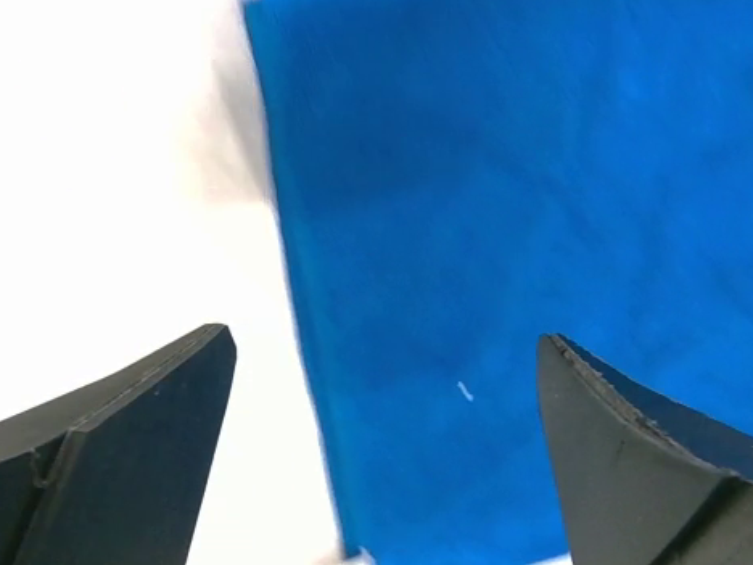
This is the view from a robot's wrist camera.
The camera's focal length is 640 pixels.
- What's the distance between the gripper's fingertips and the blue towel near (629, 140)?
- Approx. 5.1 inches.
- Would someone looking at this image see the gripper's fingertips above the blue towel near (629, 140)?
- No.
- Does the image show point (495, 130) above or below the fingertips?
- Above.
